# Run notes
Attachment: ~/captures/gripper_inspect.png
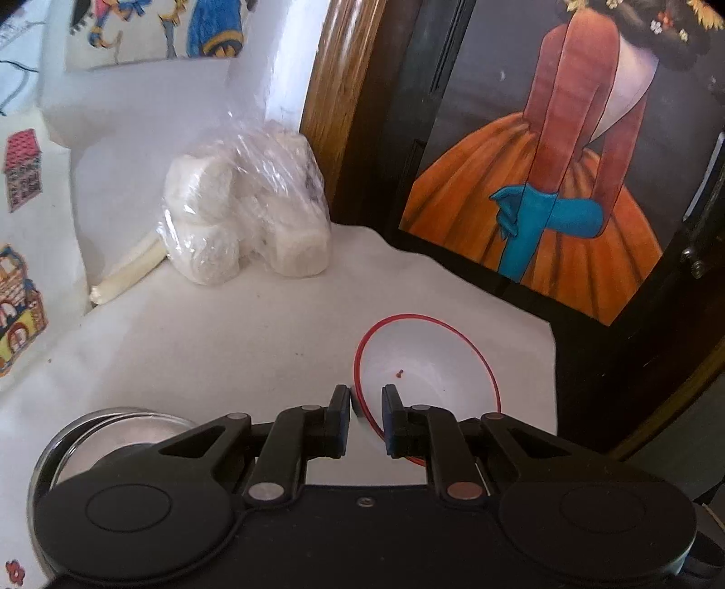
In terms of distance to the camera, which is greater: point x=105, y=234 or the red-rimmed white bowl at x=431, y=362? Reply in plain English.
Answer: Point x=105, y=234, I'd say.
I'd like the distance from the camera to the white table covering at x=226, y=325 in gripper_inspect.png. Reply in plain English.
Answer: Roughly 0.314 meters from the viewpoint.
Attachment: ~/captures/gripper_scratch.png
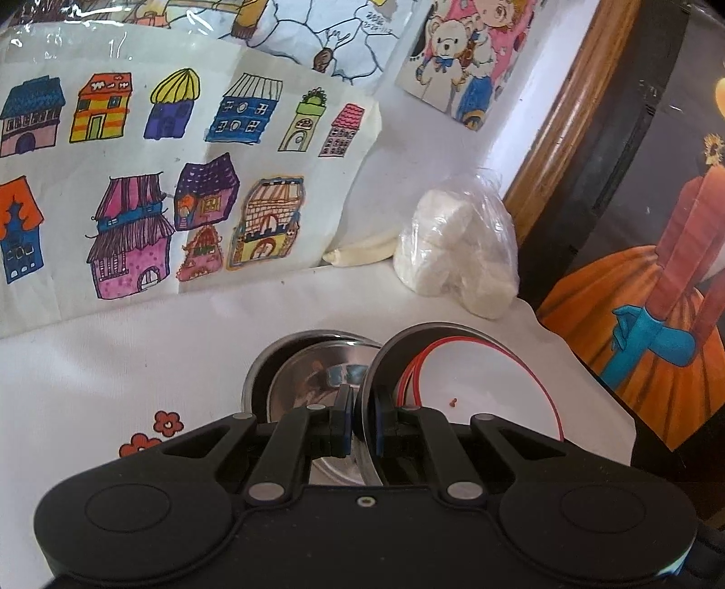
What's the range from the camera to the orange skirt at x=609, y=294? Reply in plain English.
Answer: About 0.657 meters from the camera.
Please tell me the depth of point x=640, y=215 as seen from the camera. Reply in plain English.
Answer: Close to 0.560 meters.
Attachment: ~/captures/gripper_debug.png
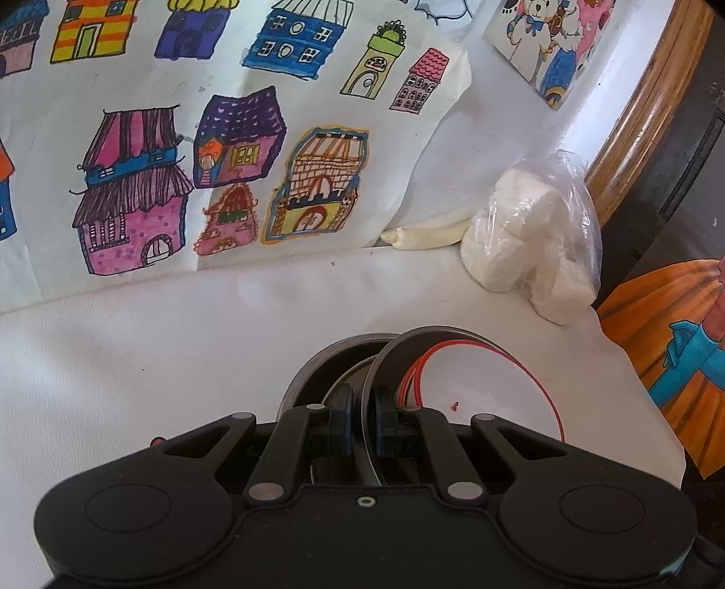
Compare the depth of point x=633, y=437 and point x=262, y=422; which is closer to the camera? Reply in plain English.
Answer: Point x=262, y=422 is closer to the camera.
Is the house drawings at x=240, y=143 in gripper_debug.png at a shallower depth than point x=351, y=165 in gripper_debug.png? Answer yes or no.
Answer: yes
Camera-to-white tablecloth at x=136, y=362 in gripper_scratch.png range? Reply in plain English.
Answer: 0.215 meters, roughly.
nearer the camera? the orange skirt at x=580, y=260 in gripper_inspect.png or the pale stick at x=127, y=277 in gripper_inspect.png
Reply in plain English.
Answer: I'd say the pale stick.
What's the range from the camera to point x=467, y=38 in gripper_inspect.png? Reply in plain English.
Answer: Estimated at 0.455 meters.
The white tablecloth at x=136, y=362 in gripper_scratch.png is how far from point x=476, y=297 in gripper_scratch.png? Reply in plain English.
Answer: They're about 0.423 meters apart.
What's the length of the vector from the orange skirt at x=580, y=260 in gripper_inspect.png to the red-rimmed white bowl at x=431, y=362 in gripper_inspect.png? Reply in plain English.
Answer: They're about 0.644 meters apart.
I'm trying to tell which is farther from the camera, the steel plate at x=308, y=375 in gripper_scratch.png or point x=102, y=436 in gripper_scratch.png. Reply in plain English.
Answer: The steel plate at x=308, y=375 in gripper_scratch.png, by depth.
